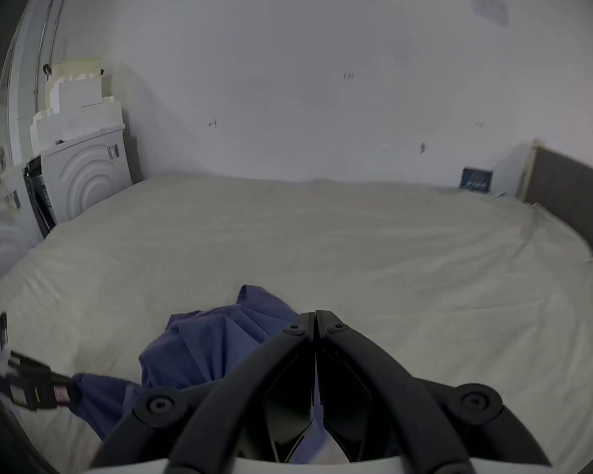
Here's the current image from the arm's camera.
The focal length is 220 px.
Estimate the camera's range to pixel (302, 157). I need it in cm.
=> Approx. 94.5 cm
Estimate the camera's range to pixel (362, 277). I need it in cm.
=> Approx. 40.4 cm
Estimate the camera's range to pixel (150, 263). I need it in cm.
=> Approx. 45.0 cm
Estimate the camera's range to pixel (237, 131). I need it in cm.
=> Approx. 94.5 cm
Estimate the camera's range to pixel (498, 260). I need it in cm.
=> Approx. 38.0 cm
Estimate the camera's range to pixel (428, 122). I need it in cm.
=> Approx. 73.1 cm
